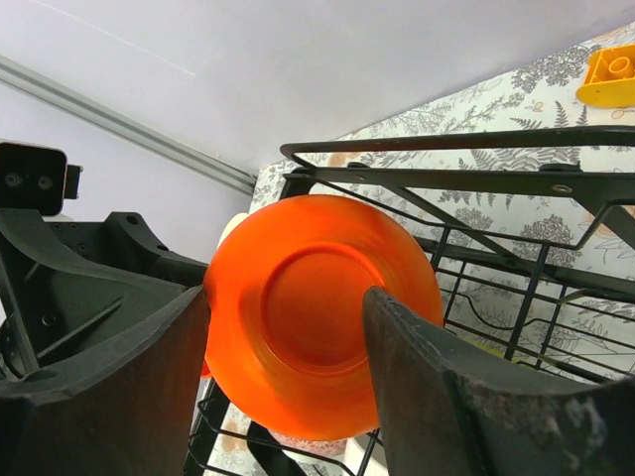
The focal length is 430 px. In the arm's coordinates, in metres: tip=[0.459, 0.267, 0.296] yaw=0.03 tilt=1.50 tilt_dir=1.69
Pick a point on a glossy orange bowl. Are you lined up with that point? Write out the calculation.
Glossy orange bowl: at (318, 247)
Going straight down, the gripper lands at: (324, 309)
Error right in the picture: about 0.005 m
Error up in the picture: about 0.023 m
Picture right, in the arm's axes = (cos(yaw), sin(yaw)) = (cos(0.03), sin(0.03)) = (1.000, 0.030)
Picture up, in the arm's axes = (-sin(yaw), cos(yaw)) = (-0.030, 1.000)
Move = error right * picture right + error up * picture up = 0.005 * (1.000, 0.030) + 0.023 * (-0.030, 1.000) = (0.004, 0.023) m
Goal = tip + move = (0.459, 0.267) + (0.004, 0.023) = (0.463, 0.290) m
Length of the move = sqrt(0.004^2 + 0.023^2) = 0.023 m
Lined up (within 0.02 m)? 0.023 >= 0.02, so no
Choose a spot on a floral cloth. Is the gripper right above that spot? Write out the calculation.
Floral cloth: at (523, 99)
Going straight down, the gripper lands at: (324, 309)
Error right in the picture: about 0.034 m
Error up in the picture: about 0.295 m
Picture right, in the arm's axes = (cos(yaw), sin(yaw)) = (cos(0.03), sin(0.03)) = (1.000, 0.030)
Picture up, in the arm's axes = (-sin(yaw), cos(yaw)) = (-0.030, 1.000)
Move = error right * picture right + error up * picture up = 0.034 * (1.000, 0.030) + 0.295 * (-0.030, 1.000) = (0.025, 0.296) m
Goal = tip + move = (0.459, 0.267) + (0.025, 0.296) = (0.484, 0.563) m
Length of the move = sqrt(0.025^2 + 0.296^2) = 0.297 m
Lined up (within 0.02 m)? 0.297 >= 0.02, so no
